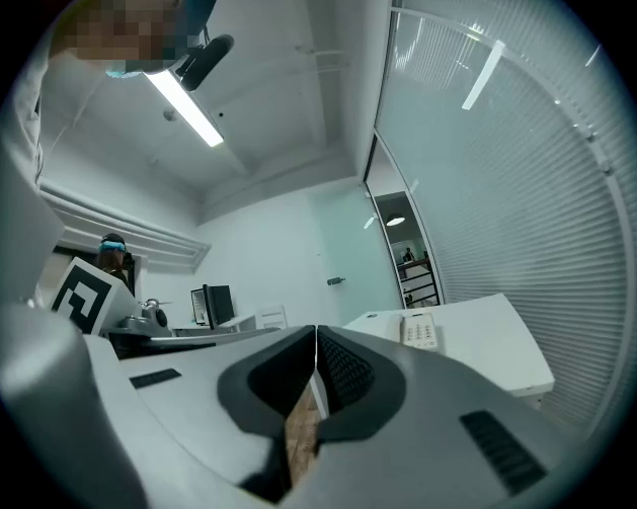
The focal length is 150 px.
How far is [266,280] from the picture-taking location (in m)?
1.885

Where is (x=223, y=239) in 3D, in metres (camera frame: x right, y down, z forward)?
(-1.428, -0.227, 2.081)

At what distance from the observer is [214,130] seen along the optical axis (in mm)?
1081

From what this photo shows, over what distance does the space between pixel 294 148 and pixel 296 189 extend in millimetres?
784

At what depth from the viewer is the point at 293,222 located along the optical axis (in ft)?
6.343

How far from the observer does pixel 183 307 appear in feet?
5.903

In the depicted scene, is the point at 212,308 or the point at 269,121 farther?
the point at 269,121

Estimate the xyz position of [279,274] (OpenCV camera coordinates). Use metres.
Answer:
(-0.494, 0.254, 1.872)

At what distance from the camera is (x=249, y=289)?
6.252 feet

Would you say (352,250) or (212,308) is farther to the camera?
(352,250)

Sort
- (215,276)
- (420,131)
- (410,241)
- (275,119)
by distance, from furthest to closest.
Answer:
(410,241) > (215,276) > (275,119) > (420,131)

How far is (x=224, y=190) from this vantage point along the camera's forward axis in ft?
7.452

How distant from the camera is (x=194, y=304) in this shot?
1.479 meters

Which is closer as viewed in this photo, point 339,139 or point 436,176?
point 436,176

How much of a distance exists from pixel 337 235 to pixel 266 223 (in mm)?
967

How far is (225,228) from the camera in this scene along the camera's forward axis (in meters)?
2.109

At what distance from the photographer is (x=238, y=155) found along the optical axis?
6.219 ft

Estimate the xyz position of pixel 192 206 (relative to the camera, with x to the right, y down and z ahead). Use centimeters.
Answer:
(-220.2, -83.1, 218.5)

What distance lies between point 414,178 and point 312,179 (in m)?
1.486

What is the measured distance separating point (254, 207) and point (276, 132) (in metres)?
1.147

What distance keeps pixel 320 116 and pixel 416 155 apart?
155.4cm

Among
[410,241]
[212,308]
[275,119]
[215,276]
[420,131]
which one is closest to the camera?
[420,131]

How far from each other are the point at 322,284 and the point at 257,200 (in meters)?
1.532
